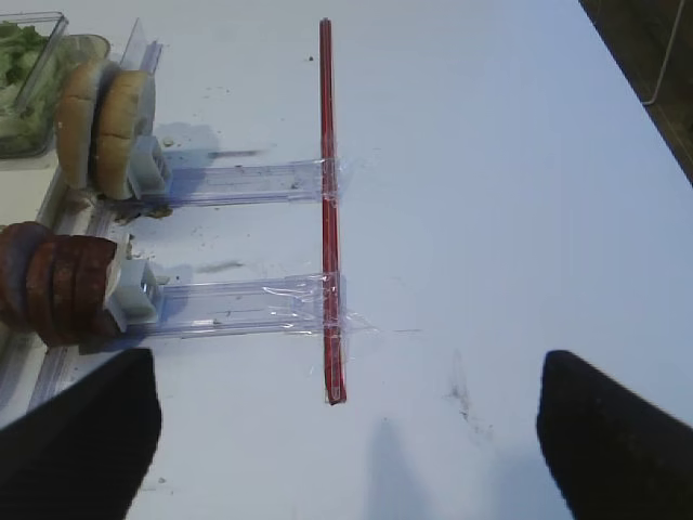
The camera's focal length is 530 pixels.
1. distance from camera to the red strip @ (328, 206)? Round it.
14 inches
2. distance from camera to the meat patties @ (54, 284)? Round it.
10 inches
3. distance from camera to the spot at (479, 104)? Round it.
17 inches
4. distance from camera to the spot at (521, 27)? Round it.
20 inches
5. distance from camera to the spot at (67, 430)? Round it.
3 inches
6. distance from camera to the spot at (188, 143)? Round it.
16 inches
